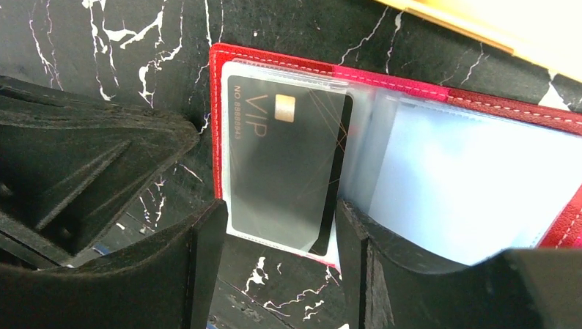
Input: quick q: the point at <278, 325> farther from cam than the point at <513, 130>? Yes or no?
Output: Yes
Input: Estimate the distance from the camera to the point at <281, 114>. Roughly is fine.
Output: About 13 centimetres
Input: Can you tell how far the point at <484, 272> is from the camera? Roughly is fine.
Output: About 4 centimetres
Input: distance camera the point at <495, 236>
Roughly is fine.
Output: About 12 centimetres
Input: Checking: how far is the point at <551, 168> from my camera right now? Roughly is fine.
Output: About 11 centimetres
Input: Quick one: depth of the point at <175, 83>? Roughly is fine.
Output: About 16 centimetres
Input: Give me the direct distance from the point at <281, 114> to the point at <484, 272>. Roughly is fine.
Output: About 10 centimetres
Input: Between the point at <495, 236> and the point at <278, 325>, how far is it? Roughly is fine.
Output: About 16 centimetres
